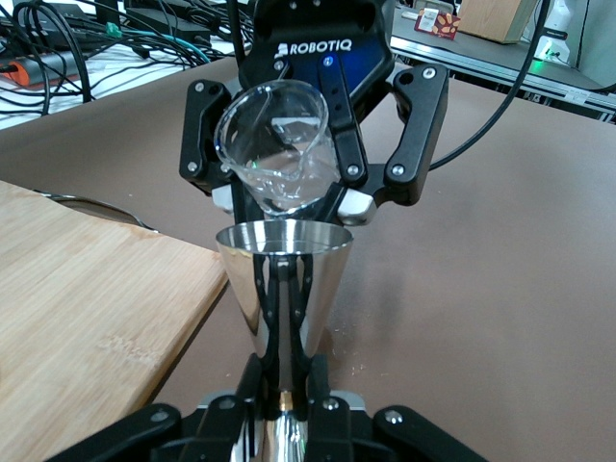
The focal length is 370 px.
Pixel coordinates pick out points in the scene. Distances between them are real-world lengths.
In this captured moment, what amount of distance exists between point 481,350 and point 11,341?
0.288 metres

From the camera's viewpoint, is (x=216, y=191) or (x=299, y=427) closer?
(x=299, y=427)

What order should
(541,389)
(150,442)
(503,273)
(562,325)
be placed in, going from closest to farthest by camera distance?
(150,442), (541,389), (562,325), (503,273)

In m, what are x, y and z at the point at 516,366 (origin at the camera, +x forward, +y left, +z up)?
(0.263, -0.146, -0.093)

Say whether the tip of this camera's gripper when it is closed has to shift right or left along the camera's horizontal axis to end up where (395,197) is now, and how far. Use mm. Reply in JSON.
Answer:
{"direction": "right", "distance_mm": 51}

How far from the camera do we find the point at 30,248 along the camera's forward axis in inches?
9.41

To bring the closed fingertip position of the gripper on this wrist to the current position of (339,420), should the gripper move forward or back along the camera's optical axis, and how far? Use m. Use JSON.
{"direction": "back", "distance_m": 0.056}

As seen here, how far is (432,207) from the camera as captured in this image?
1.405ft

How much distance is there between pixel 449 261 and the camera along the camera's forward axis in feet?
1.148

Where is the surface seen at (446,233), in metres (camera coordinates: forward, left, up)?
(0.389, -0.141, 0.002)

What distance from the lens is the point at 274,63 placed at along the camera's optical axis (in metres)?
0.202

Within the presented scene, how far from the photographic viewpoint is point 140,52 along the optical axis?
683 mm

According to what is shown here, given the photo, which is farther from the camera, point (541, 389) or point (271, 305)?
point (541, 389)

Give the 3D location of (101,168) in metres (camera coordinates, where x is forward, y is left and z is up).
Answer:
(0.359, 0.203, 0.064)

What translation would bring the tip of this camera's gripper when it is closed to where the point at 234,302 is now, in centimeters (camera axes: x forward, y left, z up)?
(9.4, 4.3, 1.5)

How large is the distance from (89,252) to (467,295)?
0.290 m

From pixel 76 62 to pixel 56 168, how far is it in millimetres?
221

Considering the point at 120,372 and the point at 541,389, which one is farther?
the point at 541,389

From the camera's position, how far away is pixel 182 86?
1.959 ft

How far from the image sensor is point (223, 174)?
19.1 centimetres

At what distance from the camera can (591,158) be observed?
0.723 m

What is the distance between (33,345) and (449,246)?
0.335 metres

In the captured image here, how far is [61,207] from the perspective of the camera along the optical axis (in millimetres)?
278

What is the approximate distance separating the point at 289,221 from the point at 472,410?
7.01 inches

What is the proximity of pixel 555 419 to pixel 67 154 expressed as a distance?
463mm

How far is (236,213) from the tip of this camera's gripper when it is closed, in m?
0.080

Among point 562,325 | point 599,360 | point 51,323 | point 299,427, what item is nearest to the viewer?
point 299,427
